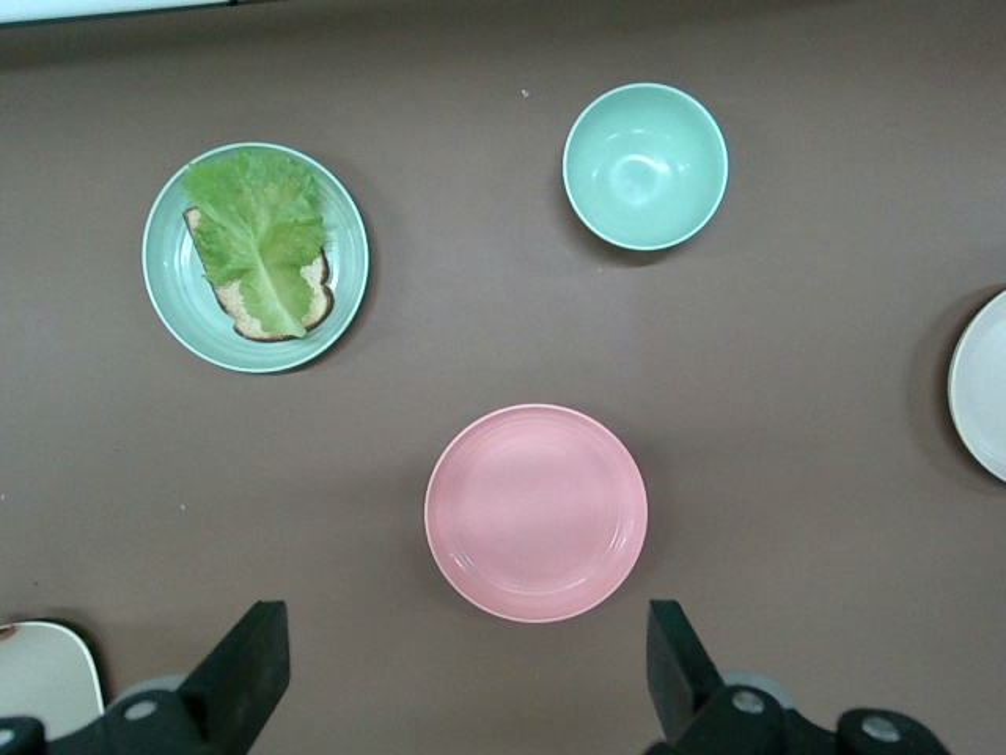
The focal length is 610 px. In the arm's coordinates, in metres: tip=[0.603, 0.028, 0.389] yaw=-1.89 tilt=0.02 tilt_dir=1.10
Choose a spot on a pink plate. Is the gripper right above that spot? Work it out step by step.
Pink plate: pixel (535, 511)
Going straight down, the gripper lands at: (504, 417)
Gap right in the picture ≈ 0.026 m
Gap up in the picture ≈ -0.089 m
Picture right, in the arm's axes = (cos(yaw), sin(yaw)) = (cos(-1.89), sin(-1.89)) = (-0.314, -0.949)
Picture up, in the arm's axes = (-sin(yaw), cos(yaw)) = (0.949, -0.314)
Move = gap right × picture right + gap up × picture up = 0.026 × (-0.314, -0.949) + (-0.089) × (0.949, -0.314) = (-0.093, 0.003) m
New position = tip + move = (0.603, 0.028) + (-0.093, 0.003) = (0.510, 0.031) m
Length of the move = √((-0.093)² + 0.003²) = 0.093 m
Lined up (within 0.02 m)? 0.093 ≥ 0.02, so no
